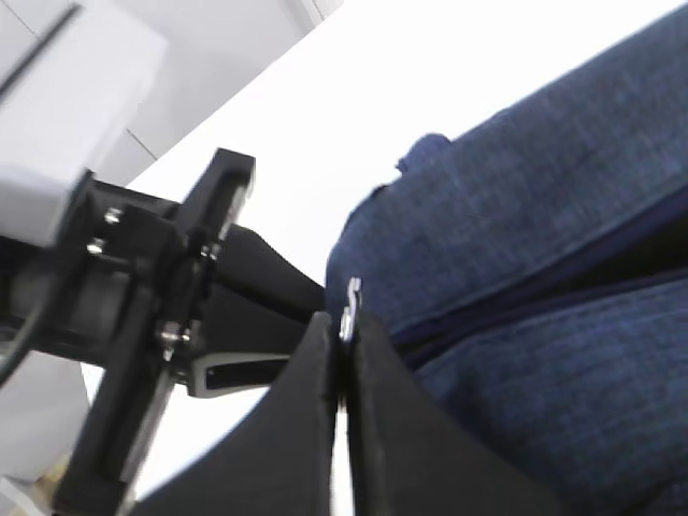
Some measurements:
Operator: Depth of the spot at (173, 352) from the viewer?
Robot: Approximately 168 mm.
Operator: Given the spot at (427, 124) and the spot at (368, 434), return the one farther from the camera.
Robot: The spot at (427, 124), by depth.
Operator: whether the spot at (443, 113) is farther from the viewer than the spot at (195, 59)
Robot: No
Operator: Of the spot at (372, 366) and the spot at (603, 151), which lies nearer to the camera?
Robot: The spot at (372, 366), by the look of it.
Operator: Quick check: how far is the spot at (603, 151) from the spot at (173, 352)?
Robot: Somewhere around 135 mm.
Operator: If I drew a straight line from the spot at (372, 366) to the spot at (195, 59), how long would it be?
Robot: About 1104 mm.
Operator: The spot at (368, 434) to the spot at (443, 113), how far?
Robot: Around 473 mm, point to point.
